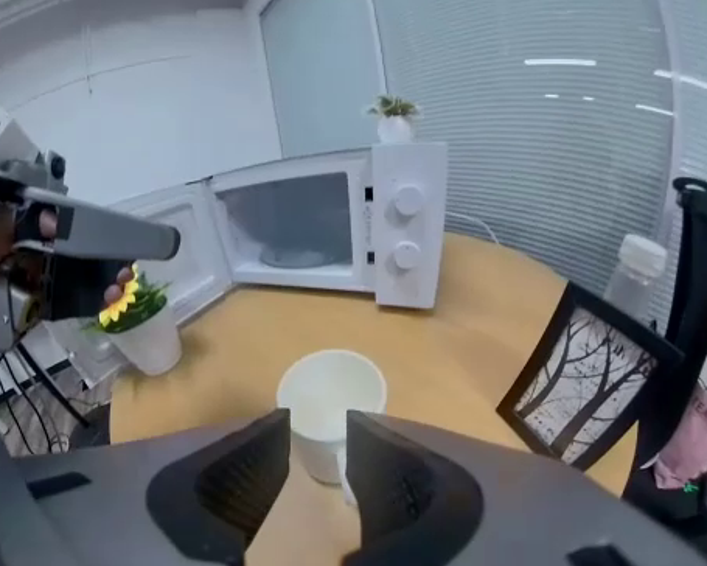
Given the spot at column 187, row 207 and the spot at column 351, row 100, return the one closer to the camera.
the spot at column 187, row 207
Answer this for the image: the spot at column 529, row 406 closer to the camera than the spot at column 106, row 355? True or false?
true
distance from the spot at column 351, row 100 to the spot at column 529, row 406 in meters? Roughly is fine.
1.44 metres
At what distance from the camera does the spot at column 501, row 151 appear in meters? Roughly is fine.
0.74 metres
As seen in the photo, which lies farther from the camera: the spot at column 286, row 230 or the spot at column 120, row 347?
the spot at column 286, row 230
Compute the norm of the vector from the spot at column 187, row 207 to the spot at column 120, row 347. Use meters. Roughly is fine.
0.28 metres
